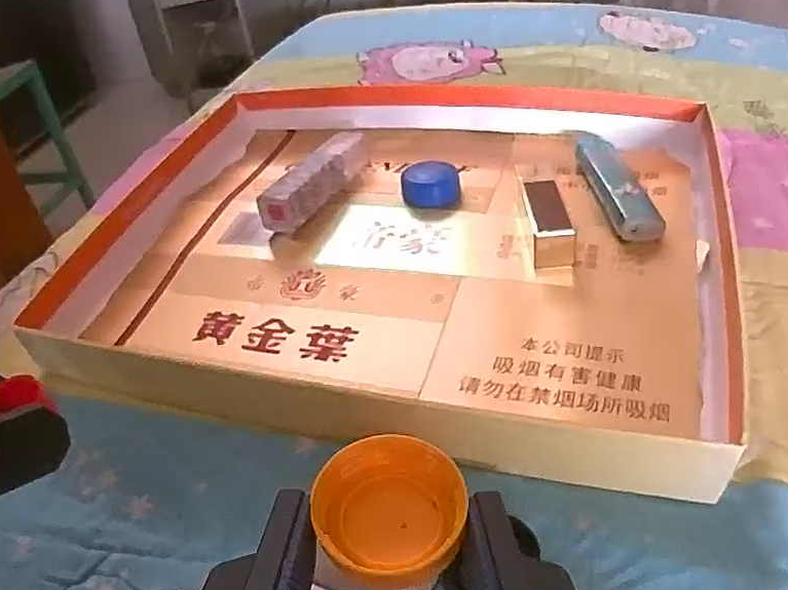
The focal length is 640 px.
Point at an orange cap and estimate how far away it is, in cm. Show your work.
Position in the image: (388, 500)
Opposite edges: (309, 500), (465, 522)
Apparent span = √((465 - 309)² + (522 - 500)²) = 158 px
Real span ≈ 3.0 cm
Depth = focal length · real span / apparent span = 640 · 3.0 / 158 = 12.2 cm
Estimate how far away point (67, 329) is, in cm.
28.6
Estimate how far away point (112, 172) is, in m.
1.924
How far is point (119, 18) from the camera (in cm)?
234.7
